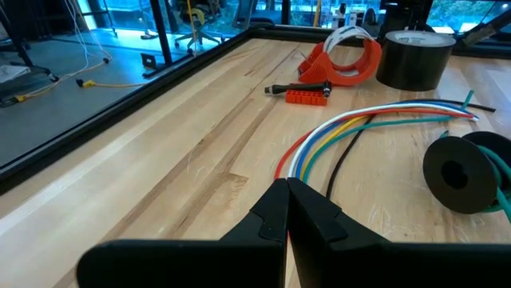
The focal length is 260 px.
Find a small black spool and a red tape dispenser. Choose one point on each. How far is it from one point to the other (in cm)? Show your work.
Small black spool: at (460, 177), depth ≈ 21.9 cm
Red tape dispenser: at (318, 70), depth ≈ 43.8 cm
Gap in the image plane ≈ 17.0 cm
Depth gap = 43.8 - 21.9 = 21.9 cm
Straight-line distance = sqrt(gap in the image plane^2 + depth gap^2) = sqrt(17.0^2 + 21.9^2) = 27.7 cm
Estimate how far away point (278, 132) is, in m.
0.348
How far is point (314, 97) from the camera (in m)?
0.399
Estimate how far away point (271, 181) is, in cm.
27.5
